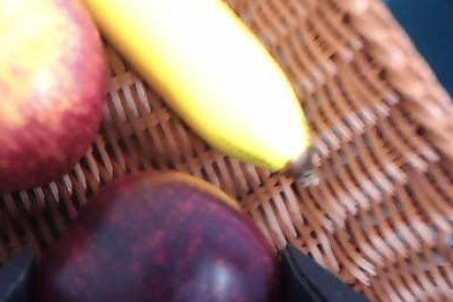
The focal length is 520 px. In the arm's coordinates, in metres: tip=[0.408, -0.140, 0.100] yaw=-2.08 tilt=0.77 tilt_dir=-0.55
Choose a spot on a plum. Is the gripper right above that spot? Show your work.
Plum: pixel (158, 294)
Spot straight below the gripper: (165, 263)
Offset right in the picture ~ -0.003 m
Offset up in the picture ~ -0.010 m
Picture right, in the arm's axes = (cos(yaw), sin(yaw)) = (cos(-2.08), sin(-2.08)) = (-0.487, -0.873)
Picture up, in the arm's axes = (-sin(yaw), cos(yaw)) = (0.873, -0.487)
Move = offset right * picture right + offset up * picture up = -0.003 * (-0.487, -0.873) + (-0.010) * (0.873, -0.487) = (-0.007, 0.007) m
New position = tip + move = (0.408, -0.140) + (-0.007, 0.007) = (0.401, -0.133) m
Length of the move = sqrt((-0.007)**2 + 0.007**2) = 0.010 m
Lined up (within 0.02 m)? 0.010 < 0.02, so yes
